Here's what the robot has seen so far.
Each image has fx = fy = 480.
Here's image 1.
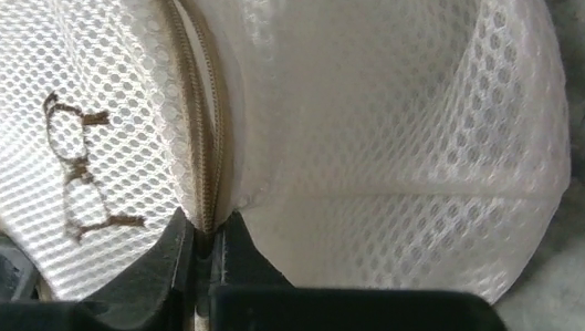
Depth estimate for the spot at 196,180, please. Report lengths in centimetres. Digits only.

12.7

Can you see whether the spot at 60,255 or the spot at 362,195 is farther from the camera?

spot at 60,255

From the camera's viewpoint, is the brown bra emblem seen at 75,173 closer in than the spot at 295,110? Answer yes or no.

no

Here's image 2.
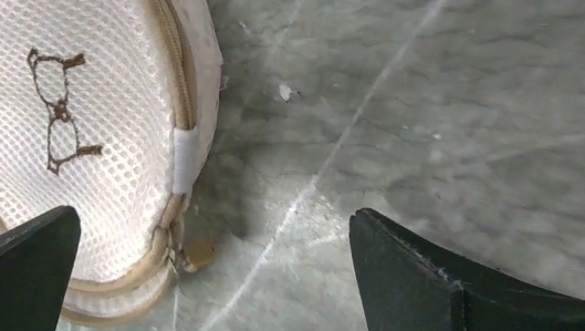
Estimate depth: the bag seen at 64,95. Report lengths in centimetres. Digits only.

19.3

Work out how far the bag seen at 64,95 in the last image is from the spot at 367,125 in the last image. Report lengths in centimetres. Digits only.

12.5

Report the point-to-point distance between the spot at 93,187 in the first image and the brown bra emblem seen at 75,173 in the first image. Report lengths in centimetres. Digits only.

1.0

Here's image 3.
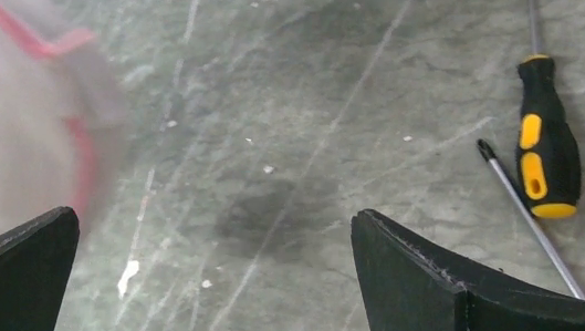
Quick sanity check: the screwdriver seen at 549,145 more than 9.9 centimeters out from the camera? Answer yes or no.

yes

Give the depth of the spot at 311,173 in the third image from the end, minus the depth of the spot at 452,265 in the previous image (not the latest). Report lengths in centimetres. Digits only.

5.3

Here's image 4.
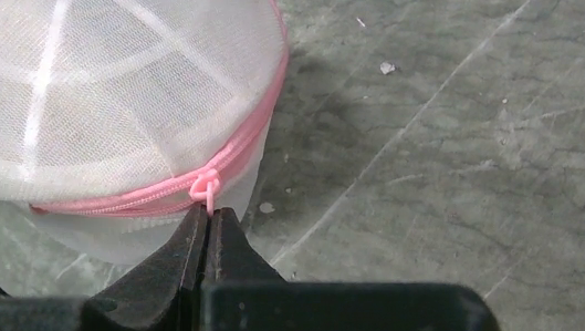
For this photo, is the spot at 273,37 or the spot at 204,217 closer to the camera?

spot at 204,217

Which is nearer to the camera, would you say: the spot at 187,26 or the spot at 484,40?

spot at 187,26

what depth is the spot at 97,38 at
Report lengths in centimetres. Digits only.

13.9

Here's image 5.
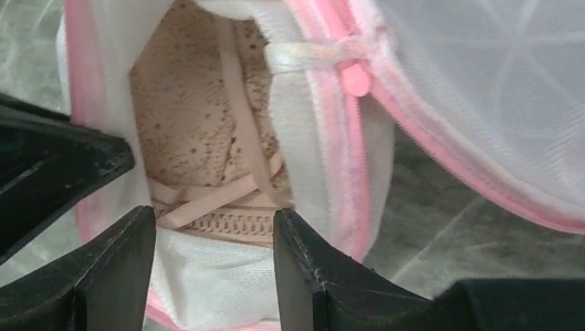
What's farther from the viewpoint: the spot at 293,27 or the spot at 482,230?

spot at 482,230

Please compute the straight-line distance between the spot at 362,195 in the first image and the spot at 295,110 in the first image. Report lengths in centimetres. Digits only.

3.4

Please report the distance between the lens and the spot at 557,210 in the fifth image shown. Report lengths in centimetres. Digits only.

17.1

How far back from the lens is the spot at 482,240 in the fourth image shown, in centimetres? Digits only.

22.0

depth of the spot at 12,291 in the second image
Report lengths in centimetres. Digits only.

9.8

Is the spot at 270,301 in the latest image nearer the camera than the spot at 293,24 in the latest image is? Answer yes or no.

no

